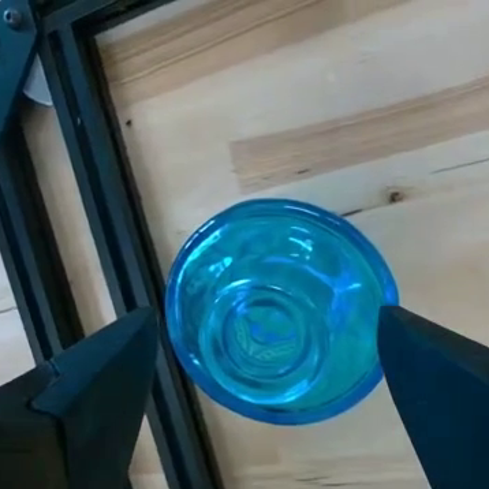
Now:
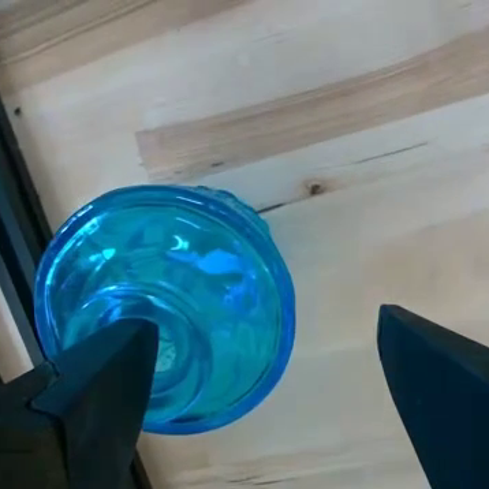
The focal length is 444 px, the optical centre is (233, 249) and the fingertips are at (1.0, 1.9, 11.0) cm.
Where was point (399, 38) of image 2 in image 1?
[480, 58]
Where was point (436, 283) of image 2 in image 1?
out of view
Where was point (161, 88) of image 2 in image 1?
[255, 103]
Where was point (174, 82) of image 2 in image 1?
[266, 98]
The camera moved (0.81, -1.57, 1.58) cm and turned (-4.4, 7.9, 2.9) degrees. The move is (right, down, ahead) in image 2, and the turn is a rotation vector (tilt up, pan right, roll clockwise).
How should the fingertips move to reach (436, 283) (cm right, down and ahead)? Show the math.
In image 1: out of view, so can't triangulate
Depth by eye ≈ 18.0 cm
Right of the camera = (x - centre x) * depth / focal length = (436 - 233) * 18.0 / 444 = 8.2 cm
Down from the camera = (y - centre y) * depth / focal length = (283 - 249) * 18.0 / 444 = 1.4 cm
From the fingertips = (right, down, depth) - fingertips = (8.2, 1.4, 18.0) - (1.0, 1.9, 11.0) = (7.2, -0.5, 7.0) cm
Would the fingertips close on that exact spot? no
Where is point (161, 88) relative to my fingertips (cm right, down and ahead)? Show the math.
In image 1: (255, 103)
Lens distortion: small
Without the rotation = (255, 103) rotated by (4.4, -7.9, -2.9) degrees = (185, 64)
Parallax in x = 185 - 161 = 24 px
Pixels from centre = 185 - 233 = -48 px
Depth = (focal length * move right - pixels from centre * move ahead) / parallax = (444 * 0.81 - (-48) * 1.58) / 24 = (359.64 - (-75.84)) / 24 = 435.48 / 24 = 18.1 cm
Right of the camera = (x - centre x) * depth / focal length = (161 - 233) * 18.1 / 444 = -2.9 cm
Down from the camera = (y - centre y) * depth / focal length = (88 - 249) * 18.1 / 444 = -6.6 cm
From the fingertips = (right, down, depth) - fingertips = (-2.9, -6.6, 18.1) - (1.0, 1.9, 11.0) = (-3.9, -8.5, 7.1) cm
Would the fingertips close on that exact spot? no
